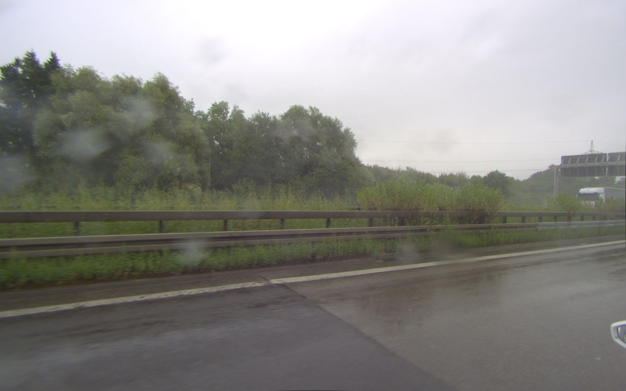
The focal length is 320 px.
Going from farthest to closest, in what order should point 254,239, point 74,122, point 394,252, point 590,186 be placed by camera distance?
point 590,186, point 74,122, point 394,252, point 254,239

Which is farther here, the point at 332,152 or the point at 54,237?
the point at 332,152

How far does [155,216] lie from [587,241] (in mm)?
14601

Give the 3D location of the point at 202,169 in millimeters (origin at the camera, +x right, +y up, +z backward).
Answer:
(-12506, 3036, -35628)

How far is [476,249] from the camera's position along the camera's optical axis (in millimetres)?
10492

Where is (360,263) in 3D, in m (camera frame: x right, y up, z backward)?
(1.16, -1.61, -8.21)

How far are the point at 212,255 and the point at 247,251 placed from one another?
72cm

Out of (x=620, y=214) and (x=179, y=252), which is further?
(x=620, y=214)

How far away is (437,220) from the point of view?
34.8 feet

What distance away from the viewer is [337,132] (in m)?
45.5

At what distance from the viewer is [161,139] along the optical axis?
101 feet

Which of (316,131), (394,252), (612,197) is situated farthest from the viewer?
(316,131)

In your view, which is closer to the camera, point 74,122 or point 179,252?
point 179,252

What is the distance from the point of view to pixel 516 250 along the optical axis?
963 centimetres

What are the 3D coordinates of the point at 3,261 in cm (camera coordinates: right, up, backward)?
(-473, -92, -486)

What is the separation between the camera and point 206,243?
6.47 m

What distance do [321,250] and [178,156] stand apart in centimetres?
2892

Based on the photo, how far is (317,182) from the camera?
111ft

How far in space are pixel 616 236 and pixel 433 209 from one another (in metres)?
10.0

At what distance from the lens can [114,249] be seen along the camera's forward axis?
5625 millimetres

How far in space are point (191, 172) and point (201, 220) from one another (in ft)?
88.4

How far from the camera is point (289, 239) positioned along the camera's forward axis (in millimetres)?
7399

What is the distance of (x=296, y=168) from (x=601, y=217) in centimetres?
2905
